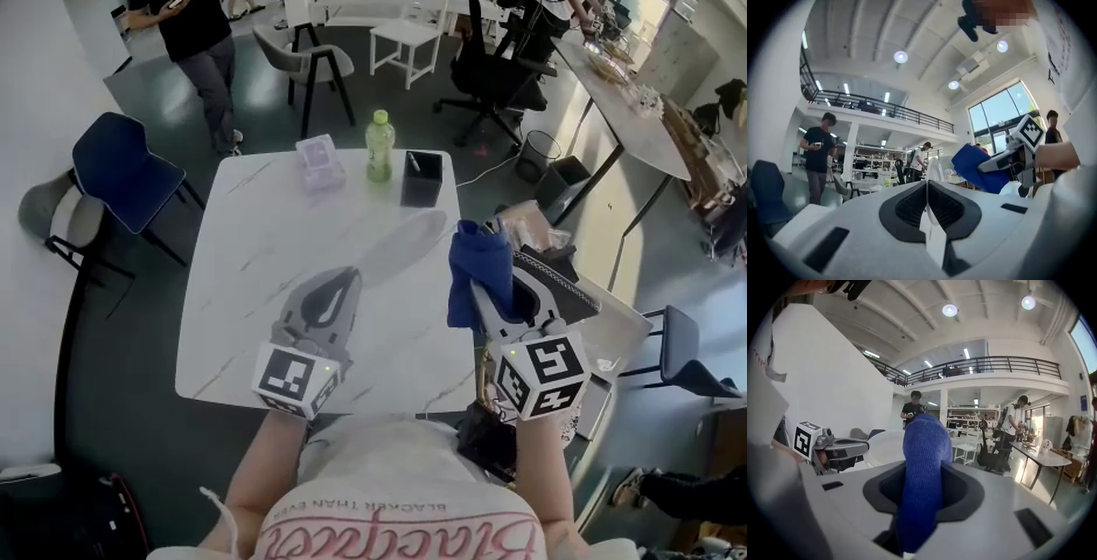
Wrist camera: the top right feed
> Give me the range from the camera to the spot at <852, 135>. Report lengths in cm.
Roughly 229.6 cm.
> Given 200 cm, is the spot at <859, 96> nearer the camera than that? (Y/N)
N.
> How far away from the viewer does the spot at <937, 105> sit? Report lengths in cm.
Roughly 533.6 cm.
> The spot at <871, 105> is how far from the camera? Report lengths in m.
Roughly 3.248 m.
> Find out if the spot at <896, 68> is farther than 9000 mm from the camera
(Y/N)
N.
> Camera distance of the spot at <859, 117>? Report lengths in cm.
Roughly 251.6 cm.
